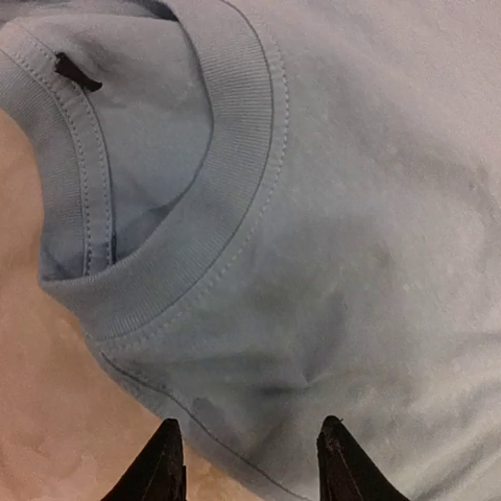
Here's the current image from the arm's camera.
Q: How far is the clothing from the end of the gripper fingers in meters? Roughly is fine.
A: approx 0.08 m
